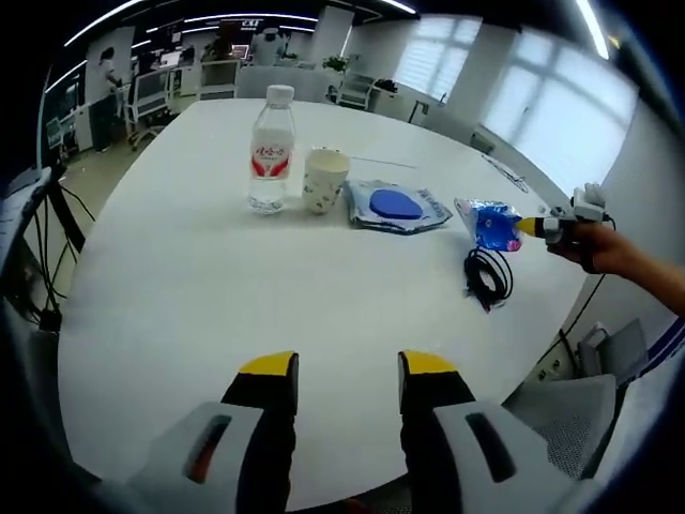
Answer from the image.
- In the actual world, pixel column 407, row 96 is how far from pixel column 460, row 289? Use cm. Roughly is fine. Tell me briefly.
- Close to 405 centimetres.
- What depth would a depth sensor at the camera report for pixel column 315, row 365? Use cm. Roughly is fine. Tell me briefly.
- 19 centimetres from the camera.
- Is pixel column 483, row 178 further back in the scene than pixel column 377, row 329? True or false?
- true
